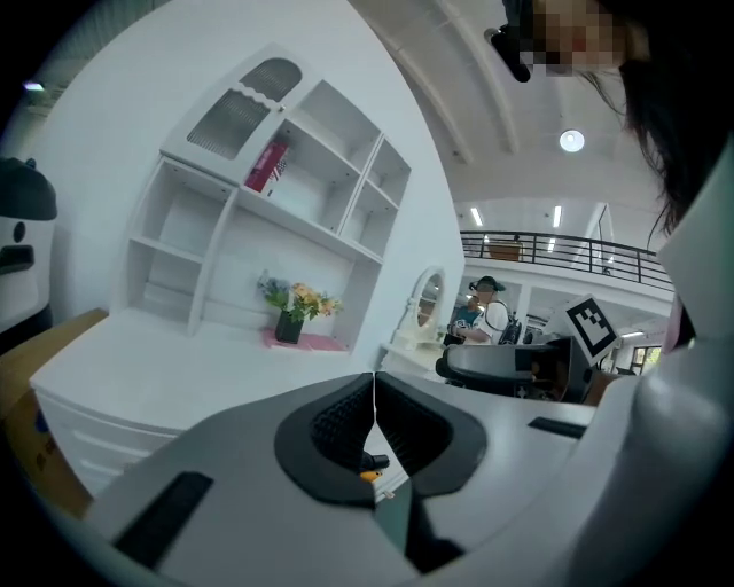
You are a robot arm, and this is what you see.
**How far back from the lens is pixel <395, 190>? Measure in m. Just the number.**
0.942

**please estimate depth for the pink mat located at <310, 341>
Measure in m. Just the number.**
0.820

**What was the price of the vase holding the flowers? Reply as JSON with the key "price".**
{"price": "cannot tell from the photo"}

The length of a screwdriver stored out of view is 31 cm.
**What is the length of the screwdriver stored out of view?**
The screwdriver is 31 cm long.

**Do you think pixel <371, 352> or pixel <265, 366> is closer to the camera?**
pixel <265, 366>

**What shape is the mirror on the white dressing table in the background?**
The mirror is oval.

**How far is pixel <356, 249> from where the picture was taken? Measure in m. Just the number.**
0.771

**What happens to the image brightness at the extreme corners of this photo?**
The corners fade to black, as is typical of a wide fisheye lens.

